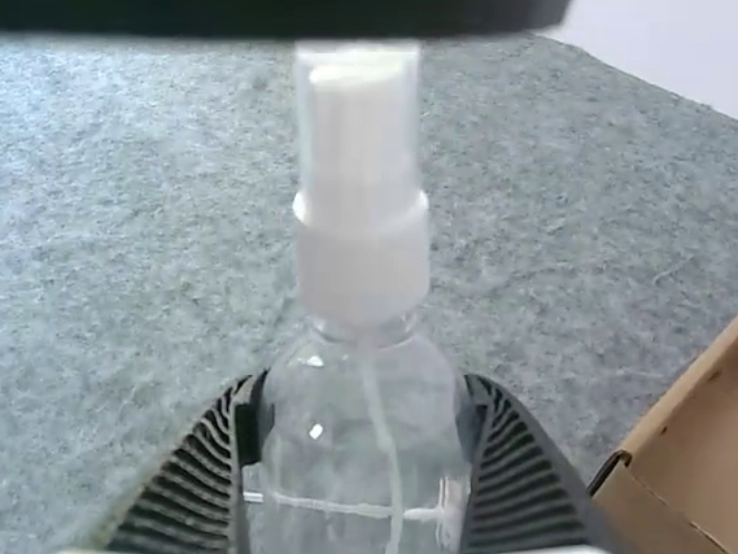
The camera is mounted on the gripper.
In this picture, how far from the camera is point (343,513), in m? 0.123 m
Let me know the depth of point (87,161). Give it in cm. 36.1 cm
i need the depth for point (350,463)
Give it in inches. 4.7 in
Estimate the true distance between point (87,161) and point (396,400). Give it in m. 0.315 m
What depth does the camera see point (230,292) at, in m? 0.295 m
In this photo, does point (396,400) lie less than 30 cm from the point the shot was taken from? yes
